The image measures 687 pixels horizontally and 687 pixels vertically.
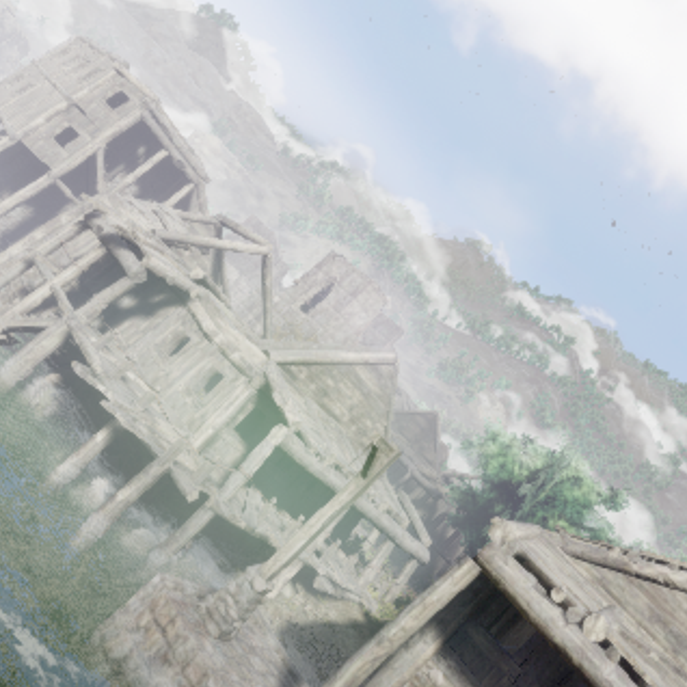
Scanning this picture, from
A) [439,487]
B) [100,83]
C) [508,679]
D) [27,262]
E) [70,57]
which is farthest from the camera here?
[439,487]

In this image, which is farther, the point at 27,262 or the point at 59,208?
the point at 59,208

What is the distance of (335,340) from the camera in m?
41.6

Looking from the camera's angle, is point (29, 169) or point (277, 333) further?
point (277, 333)

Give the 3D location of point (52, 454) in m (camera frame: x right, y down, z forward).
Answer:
(-7.34, 2.73, 19.85)

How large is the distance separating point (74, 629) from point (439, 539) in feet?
128

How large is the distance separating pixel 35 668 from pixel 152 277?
15053 millimetres

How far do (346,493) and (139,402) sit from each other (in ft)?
22.6

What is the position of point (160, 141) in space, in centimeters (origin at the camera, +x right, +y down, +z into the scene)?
(-881, -1015, 3502)

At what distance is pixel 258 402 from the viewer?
2127cm

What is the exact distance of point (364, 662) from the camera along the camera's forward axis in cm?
1280

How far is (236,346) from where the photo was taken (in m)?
21.8

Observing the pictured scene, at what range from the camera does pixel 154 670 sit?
13379 mm

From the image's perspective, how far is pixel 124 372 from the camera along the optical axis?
19.9 meters

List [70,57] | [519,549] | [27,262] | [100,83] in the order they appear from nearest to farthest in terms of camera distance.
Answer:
[519,549], [27,262], [100,83], [70,57]

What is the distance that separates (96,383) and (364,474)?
27.5ft

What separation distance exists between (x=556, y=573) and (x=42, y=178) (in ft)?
97.0

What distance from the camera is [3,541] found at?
14743 millimetres

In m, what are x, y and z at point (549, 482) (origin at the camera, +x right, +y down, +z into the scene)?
(10.76, 7.06, 35.41)

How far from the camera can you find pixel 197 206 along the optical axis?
131 feet

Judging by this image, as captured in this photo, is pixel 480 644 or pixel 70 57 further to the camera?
pixel 70 57

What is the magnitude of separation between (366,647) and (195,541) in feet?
31.6

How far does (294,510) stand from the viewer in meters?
25.0
